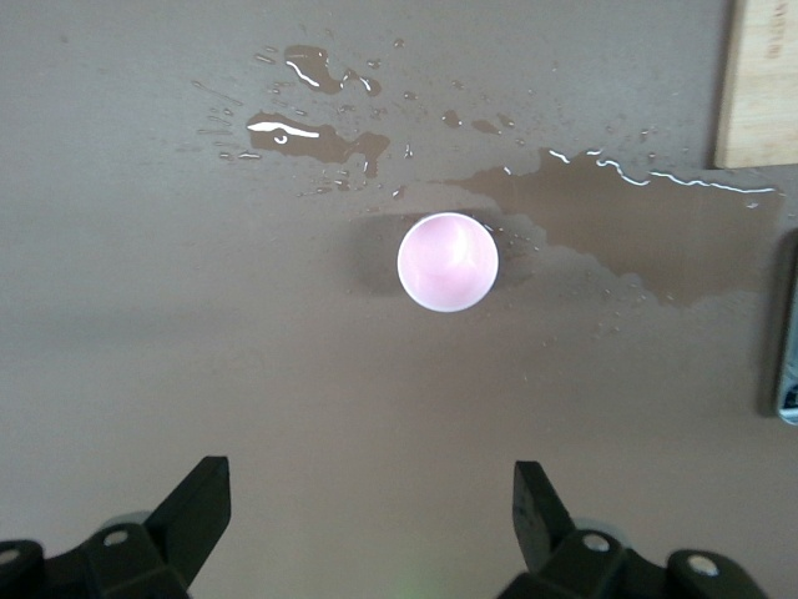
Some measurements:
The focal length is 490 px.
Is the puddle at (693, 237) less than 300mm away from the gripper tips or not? No.
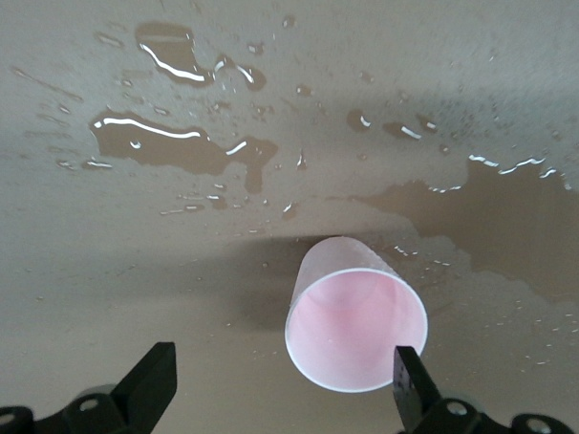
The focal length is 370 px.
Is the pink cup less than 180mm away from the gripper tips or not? Yes.
